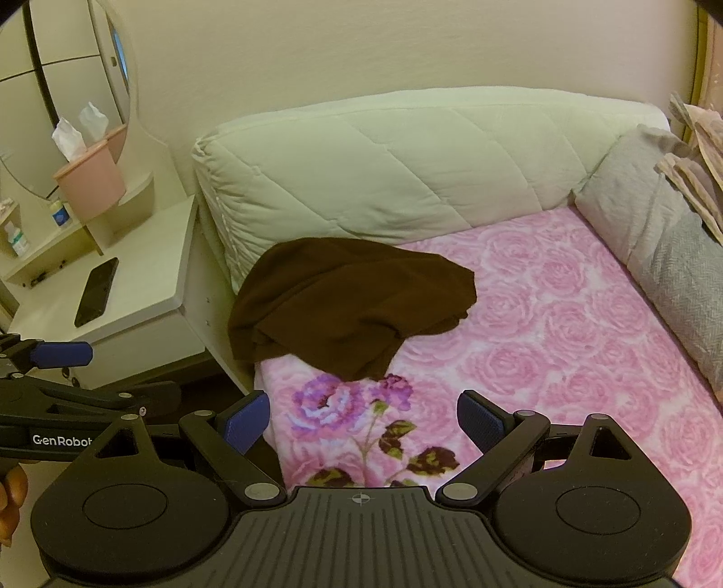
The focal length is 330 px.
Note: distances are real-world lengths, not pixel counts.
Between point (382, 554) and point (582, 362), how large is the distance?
0.67m

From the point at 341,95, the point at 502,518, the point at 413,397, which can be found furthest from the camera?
the point at 341,95

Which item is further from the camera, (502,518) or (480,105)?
(480,105)

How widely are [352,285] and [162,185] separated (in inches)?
25.16

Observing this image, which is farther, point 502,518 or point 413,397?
point 413,397

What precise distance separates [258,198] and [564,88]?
109.6cm

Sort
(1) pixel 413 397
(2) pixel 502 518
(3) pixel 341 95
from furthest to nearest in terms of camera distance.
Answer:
(3) pixel 341 95 > (1) pixel 413 397 > (2) pixel 502 518

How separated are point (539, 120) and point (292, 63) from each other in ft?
2.22

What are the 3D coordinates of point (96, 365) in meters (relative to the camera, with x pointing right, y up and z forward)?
(-0.640, -0.134, 0.621)

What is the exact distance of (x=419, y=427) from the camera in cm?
52.1

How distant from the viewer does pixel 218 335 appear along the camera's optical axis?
0.78 meters

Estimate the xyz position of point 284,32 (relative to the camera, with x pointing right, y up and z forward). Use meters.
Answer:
(-0.183, 0.683, 0.595)

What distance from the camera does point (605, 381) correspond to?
50.9 cm

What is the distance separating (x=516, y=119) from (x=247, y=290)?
2.680 feet

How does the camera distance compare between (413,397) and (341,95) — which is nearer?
(413,397)

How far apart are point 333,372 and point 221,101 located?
0.72 m

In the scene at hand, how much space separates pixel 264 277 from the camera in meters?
0.73

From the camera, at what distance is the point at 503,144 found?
724 mm

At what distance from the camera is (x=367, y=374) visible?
594 mm

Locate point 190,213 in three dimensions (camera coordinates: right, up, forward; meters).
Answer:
(-0.445, 0.258, 0.779)

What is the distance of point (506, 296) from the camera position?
0.68 meters

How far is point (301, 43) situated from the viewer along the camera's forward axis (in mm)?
624

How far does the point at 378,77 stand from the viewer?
0.73 metres
